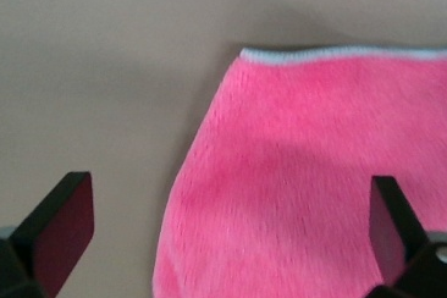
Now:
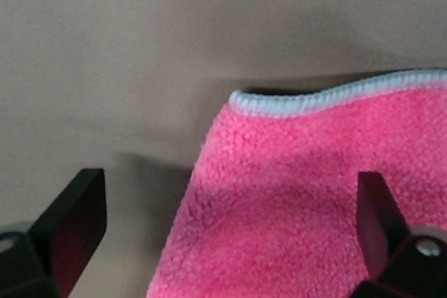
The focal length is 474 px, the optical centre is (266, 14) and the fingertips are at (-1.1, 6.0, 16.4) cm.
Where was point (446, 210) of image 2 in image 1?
[369, 132]
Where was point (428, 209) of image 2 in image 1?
[358, 131]
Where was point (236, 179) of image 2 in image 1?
[240, 103]
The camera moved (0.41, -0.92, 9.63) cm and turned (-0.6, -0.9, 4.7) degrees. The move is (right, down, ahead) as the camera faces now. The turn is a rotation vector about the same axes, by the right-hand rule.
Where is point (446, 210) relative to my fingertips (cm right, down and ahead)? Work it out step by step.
Same point in image 1: (369, 132)
Lens distortion: small
Corrected for the turn = (369, 132) rotated by (0.6, 0.9, -4.7) degrees = (386, 118)
Shift in y = 118 - 210 = -92 px
Pixels from centre = 118 - 14 = 104 px
Depth = (focal length · move down - pixels from centre · move ahead) / shift = (474 · (-0.92) - 104 · 9.63) / (-92) = (-436.08 - 1001.52) / (-92) = -1437.6 / (-92) = 15.6 cm
Right of the camera = (x - centre x) · depth / focal length = (446 - 266) · 15.6 / 474 = 5.9 cm
Down from the camera = (y - centre y) · depth / focal length = (210 - 14) · 15.6 / 474 = 6.5 cm
From the fingertips = (right, down, depth) - fingertips = (5.9, 6.5, 15.6) - (-1.1, 6.0, 16.4) = (7.0, 0.5, -0.8) cm
Between the fingers? no
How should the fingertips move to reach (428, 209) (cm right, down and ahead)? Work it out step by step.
Same point in image 1: (358, 131)
Lens distortion: small
Corrected for the turn = (358, 131) rotated by (0.6, 0.9, -4.7) degrees = (375, 118)
Shift in y = 118 - 209 = -91 px
Pixels from centre = 118 - 14 = 104 px
Depth = (focal length · move down - pixels from centre · move ahead) / shift = (474 · (-0.92) - 104 · 9.63) / (-91) = (-436.08 - 1001.52) / (-91) = -1437.6 / (-91) = 15.8 cm
Right of the camera = (x - centre x) · depth / focal length = (428 - 266) · 15.8 / 474 = 5.4 cm
Down from the camera = (y - centre y) · depth / focal length = (209 - 14) · 15.8 / 474 = 6.5 cm
From the fingertips = (right, down, depth) - fingertips = (5.4, 6.5, 15.8) - (-1.1, 6.0, 16.4) = (6.5, 0.5, -0.6) cm
Between the fingers? no
